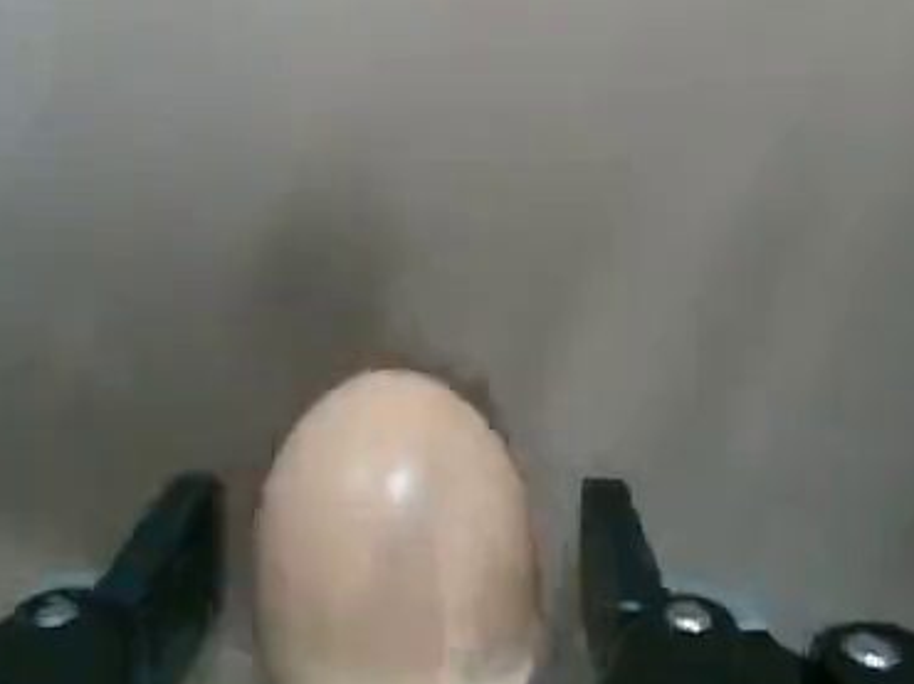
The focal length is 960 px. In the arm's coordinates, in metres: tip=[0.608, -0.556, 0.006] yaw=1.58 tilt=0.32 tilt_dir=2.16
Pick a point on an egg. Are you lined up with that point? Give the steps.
Egg: at (396, 551)
Going straight down, the gripper lands at: (402, 516)
Error right in the image ≈ -0.008 m
Error up in the image ≈ 0.005 m (measured parallel to the ground, though from here the point appears below the landing spot)
Image right, in the arm's axes = (cos(yaw), sin(yaw)) = (cos(1.58), sin(1.58)) = (-0.009, 1.000)
Image up, in the arm's axes = (-sin(yaw), cos(yaw)) = (-1.000, -0.009)
Move = error right × image right + error up × image up = -0.008 × (-0.009, 1.000) + 0.005 × (-1.000, -0.009) = (-0.005, -0.008) m
Target = tip + move = (0.608, -0.556) + (-0.005, -0.008) = (0.603, -0.564) m
Distance to move = √((-0.005)² + (-0.008)²) = 0.009 m
Lined up (within 0.02 m)? 0.009 < 0.02, so yes
